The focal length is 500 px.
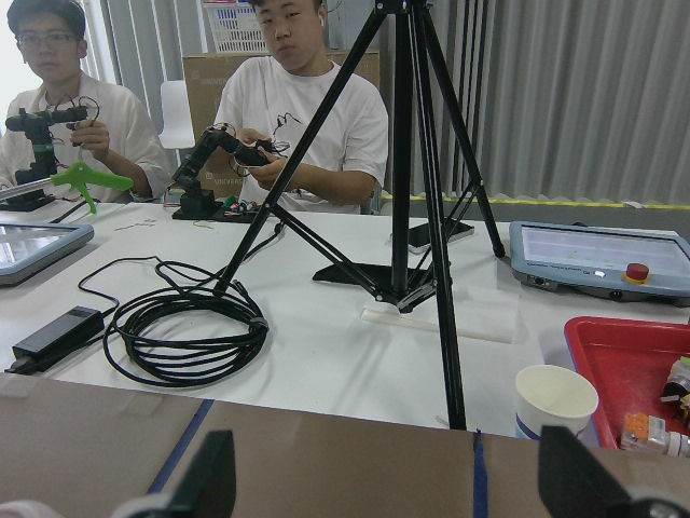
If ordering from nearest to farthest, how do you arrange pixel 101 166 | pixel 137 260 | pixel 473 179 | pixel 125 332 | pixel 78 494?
pixel 78 494 < pixel 125 332 < pixel 473 179 < pixel 137 260 < pixel 101 166

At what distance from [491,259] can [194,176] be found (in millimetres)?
702

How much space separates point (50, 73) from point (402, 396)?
144.6 cm

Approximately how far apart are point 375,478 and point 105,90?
1.526m

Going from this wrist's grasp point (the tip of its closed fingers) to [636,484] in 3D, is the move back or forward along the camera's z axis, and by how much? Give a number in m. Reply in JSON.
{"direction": "forward", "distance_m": 0.208}

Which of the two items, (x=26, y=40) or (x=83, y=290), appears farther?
(x=26, y=40)

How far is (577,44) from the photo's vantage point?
285.4cm

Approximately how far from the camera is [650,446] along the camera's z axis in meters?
0.463

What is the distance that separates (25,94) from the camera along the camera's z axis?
1.557 metres

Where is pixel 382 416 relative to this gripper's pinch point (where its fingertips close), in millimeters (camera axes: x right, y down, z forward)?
(27, 115, 392)

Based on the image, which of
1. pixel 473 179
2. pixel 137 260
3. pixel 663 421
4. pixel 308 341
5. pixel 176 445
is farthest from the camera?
pixel 137 260

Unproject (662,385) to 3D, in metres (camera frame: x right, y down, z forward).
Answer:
(0.358, 0.144, 0.567)

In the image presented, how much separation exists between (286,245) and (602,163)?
9.141 ft

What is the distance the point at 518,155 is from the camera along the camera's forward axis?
318.0 cm

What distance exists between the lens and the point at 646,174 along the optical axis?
121.30 inches

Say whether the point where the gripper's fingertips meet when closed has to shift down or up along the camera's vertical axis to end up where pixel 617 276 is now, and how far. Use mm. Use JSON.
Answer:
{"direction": "up", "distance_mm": 31}

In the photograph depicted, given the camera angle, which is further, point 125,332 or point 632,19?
point 632,19

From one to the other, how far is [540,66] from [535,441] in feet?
9.838

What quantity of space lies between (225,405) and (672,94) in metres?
3.298

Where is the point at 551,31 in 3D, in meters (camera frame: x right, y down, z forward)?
(1.164, -1.295, 2.851)

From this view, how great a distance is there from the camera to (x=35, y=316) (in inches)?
29.48

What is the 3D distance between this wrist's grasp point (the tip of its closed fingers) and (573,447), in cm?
5.7

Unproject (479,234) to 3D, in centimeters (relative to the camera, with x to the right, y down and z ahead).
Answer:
(25.9, -4.8, 98.5)

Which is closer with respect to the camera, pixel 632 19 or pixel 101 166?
pixel 101 166

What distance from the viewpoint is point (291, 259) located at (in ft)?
2.984

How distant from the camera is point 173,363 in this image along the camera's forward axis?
631 millimetres

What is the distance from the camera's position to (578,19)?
2.802 m
